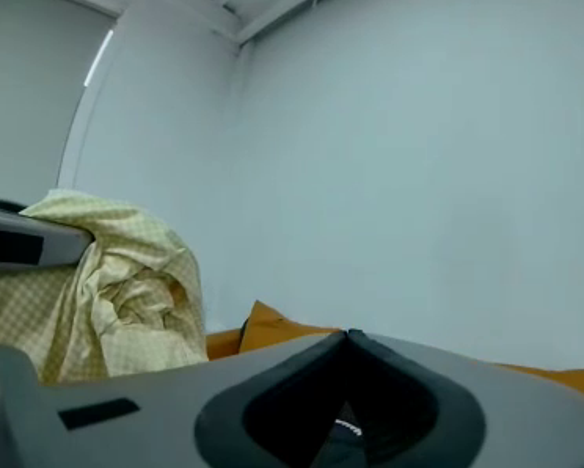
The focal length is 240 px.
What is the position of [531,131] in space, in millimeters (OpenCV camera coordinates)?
(728, -316, 454)

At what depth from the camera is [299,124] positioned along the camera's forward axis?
118.1cm

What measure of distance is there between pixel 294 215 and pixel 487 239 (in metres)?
0.827

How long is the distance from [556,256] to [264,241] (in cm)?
124.1

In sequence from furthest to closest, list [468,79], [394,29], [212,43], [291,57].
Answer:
[212,43] > [291,57] > [394,29] > [468,79]

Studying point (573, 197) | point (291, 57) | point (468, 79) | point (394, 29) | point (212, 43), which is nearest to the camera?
point (573, 197)

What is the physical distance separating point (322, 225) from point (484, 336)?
743mm

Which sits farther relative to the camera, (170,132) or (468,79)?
(170,132)

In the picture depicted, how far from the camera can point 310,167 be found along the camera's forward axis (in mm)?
1101

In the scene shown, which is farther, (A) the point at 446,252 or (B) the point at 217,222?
(B) the point at 217,222

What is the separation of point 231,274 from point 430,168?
4.087 feet

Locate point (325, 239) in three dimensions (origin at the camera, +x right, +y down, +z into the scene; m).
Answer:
(0.142, 0.025, 1.006)

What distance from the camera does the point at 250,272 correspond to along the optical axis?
1.357m

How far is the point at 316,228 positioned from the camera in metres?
1.045

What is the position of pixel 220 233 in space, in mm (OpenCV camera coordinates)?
(-477, -2, 1618)

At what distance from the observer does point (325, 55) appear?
110.4 cm

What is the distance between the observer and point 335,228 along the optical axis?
97.4 cm

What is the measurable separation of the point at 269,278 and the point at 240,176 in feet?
2.202

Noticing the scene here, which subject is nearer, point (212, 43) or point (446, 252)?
point (446, 252)

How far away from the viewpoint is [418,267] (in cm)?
72.1

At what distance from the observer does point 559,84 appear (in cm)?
36.1

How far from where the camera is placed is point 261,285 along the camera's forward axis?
1.284 meters

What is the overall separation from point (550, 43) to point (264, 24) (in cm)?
184.1
